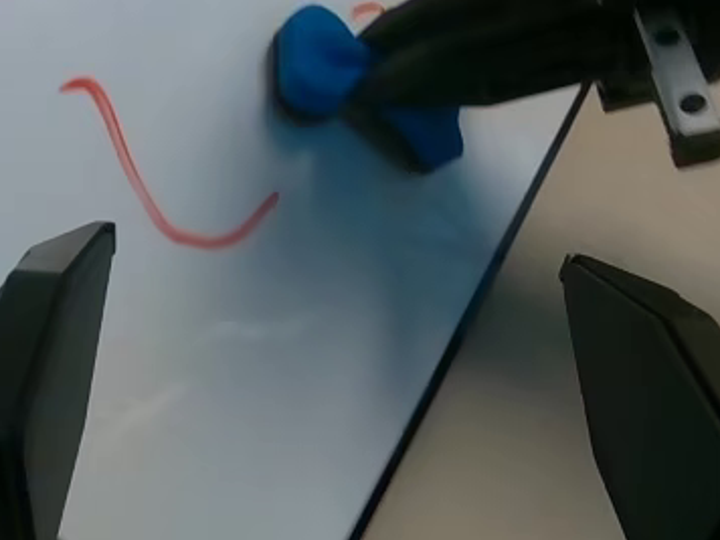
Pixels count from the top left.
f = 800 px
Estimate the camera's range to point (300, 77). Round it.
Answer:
That's 23 cm.
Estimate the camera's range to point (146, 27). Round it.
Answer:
That's 21 cm.
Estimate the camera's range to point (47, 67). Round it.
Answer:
That's 19 cm.
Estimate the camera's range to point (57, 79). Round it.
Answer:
That's 19 cm.
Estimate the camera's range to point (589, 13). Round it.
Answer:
That's 24 cm.
